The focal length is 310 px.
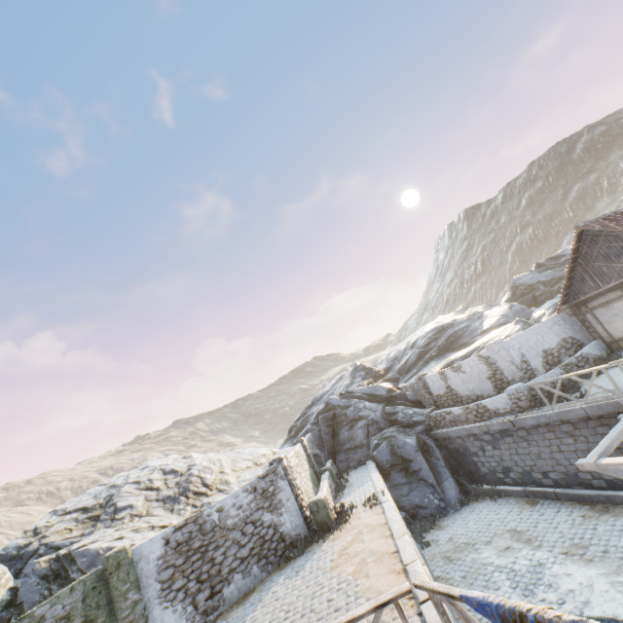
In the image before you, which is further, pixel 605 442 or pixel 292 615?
pixel 605 442

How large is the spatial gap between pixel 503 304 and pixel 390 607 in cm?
2972

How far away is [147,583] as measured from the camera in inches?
375

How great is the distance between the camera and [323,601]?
7.75 meters

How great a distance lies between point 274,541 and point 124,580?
4.81 meters

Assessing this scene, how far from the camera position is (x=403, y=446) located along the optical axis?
60.1ft

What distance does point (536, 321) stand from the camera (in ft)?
85.0

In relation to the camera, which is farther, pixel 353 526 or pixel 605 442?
pixel 353 526

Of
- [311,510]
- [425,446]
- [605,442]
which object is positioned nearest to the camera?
[605,442]

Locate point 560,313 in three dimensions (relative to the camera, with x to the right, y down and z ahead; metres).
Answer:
(12.87, 0.13, 16.12)

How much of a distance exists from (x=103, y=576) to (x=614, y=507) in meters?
16.7

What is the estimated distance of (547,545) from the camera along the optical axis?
10656 mm

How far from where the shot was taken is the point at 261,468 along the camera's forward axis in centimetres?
2050

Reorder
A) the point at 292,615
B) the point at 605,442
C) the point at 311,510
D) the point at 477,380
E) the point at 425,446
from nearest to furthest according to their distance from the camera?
the point at 292,615
the point at 605,442
the point at 311,510
the point at 477,380
the point at 425,446

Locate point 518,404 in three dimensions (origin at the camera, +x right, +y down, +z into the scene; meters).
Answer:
(9.03, 4.06, 13.60)

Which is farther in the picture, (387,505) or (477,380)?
(477,380)

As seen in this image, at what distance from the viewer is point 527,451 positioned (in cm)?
1366

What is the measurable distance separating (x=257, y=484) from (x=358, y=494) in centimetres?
512

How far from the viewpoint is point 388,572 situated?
752 centimetres

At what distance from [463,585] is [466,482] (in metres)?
6.75

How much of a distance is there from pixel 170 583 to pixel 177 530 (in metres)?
1.38

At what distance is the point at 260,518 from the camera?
11664mm

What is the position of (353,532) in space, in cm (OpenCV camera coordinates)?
(145, 760, 1069)
